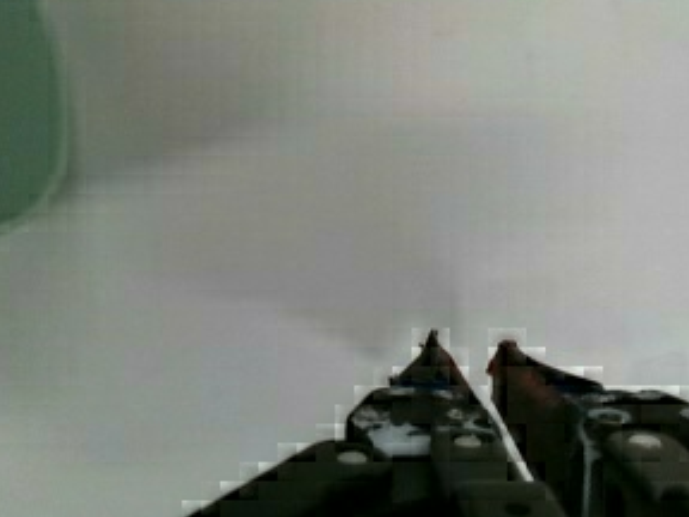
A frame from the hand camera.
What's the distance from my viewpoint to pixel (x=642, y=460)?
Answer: 11.0 centimeters
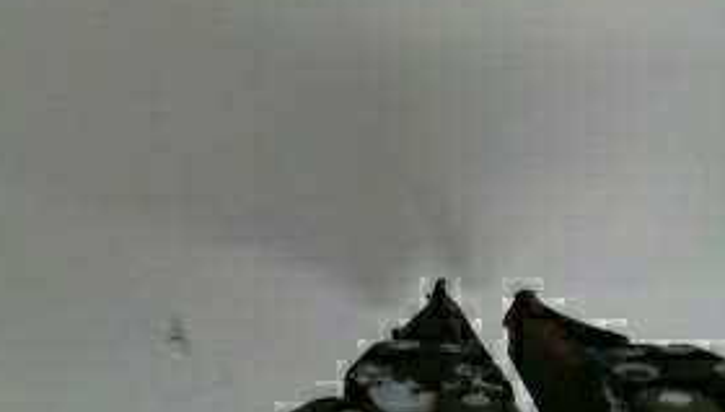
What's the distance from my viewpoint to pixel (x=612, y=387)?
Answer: 12.8 centimeters
